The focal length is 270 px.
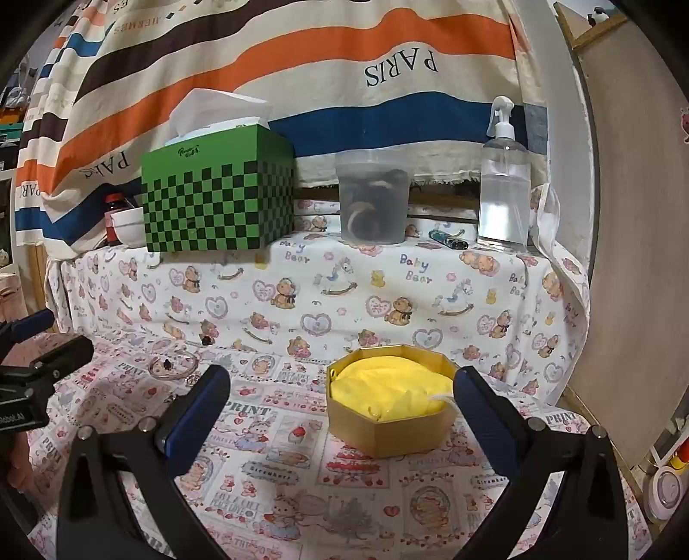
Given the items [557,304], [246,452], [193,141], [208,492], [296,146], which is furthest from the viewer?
[296,146]

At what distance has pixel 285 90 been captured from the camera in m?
0.28

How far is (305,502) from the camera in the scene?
0.14m

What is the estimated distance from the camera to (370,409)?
0.21m

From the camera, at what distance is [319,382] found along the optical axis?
0.28 metres

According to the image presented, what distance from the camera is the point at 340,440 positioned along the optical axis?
19.6 cm

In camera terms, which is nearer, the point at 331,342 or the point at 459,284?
the point at 459,284

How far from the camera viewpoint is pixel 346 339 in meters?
0.31

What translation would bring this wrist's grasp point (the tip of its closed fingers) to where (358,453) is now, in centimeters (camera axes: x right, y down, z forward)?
(1.2, 9.4, 5.3)

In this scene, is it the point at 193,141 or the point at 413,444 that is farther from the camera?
the point at 193,141

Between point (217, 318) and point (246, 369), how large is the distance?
8.0 centimetres

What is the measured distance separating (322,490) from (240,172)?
287 mm

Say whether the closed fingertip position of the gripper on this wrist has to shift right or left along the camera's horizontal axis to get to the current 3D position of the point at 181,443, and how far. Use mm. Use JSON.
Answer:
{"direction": "left", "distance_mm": 49}

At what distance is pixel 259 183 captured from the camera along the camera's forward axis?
0.788ft

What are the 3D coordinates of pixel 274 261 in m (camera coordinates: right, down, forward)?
(-0.076, -0.032, 0.285)

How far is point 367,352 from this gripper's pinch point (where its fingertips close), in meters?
0.15

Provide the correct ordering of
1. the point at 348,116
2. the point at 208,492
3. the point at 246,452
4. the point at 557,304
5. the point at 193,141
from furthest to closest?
the point at 348,116 → the point at 557,304 → the point at 193,141 → the point at 246,452 → the point at 208,492

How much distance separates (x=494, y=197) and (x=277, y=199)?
0.27 metres

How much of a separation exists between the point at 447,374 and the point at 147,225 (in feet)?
1.26

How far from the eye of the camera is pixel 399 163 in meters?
0.26

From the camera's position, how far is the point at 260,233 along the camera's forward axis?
0.26 meters

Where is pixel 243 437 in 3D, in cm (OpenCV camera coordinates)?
(-8.5, 12.6, 18.9)

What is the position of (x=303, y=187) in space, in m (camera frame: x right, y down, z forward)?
(-0.056, -0.148, 0.356)

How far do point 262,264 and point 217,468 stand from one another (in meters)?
0.21

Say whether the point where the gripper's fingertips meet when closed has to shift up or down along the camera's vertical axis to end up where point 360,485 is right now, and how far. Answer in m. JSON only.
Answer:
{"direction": "down", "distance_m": 0.104}

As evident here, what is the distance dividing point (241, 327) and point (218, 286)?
59 millimetres
